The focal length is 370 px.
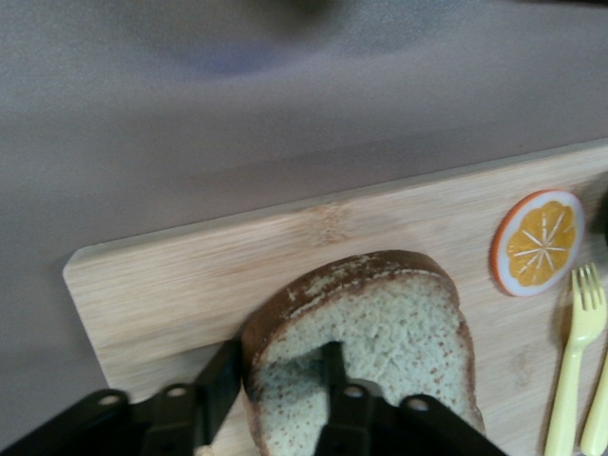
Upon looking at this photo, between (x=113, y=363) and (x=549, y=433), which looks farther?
(x=549, y=433)

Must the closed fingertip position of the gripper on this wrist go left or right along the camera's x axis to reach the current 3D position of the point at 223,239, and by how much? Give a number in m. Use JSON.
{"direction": "left", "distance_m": 0.021}

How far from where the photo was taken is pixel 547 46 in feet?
0.57

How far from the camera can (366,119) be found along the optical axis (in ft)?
0.52

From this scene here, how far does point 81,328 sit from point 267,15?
0.14 metres

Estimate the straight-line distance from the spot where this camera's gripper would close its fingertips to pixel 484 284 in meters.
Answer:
0.11

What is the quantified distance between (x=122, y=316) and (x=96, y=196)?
4.6cm

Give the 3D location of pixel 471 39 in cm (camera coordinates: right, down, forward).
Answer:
(7.3, -8.4, 16.0)

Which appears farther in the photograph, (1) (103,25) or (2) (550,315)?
(2) (550,315)

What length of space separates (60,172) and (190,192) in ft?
0.15

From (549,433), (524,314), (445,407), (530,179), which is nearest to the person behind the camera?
(445,407)

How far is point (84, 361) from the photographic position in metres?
0.15

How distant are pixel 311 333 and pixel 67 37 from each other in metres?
0.13

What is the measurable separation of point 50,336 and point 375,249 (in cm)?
13.8

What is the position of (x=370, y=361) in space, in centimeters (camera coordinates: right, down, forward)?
(2.7, 5.7, 15.7)

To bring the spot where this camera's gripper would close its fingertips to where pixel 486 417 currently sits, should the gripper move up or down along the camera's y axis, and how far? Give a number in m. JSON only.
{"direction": "down", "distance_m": 0.058}

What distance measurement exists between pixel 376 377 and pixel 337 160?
3.80 inches

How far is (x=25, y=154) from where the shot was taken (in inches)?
4.93

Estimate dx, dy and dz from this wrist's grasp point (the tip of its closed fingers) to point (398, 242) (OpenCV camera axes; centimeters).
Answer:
(5.2, -5.4, 0.1)

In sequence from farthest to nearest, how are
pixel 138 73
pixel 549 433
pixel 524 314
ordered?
pixel 549 433 > pixel 524 314 > pixel 138 73

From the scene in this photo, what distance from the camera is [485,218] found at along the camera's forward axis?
0.18 metres

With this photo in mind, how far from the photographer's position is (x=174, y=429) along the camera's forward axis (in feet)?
0.30

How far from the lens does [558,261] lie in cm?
19.4

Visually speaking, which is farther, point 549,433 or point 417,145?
point 549,433

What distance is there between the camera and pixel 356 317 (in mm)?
150

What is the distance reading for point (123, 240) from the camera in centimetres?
14.0

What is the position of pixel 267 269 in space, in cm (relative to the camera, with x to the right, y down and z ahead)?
(-1.6, 1.6, 15.0)
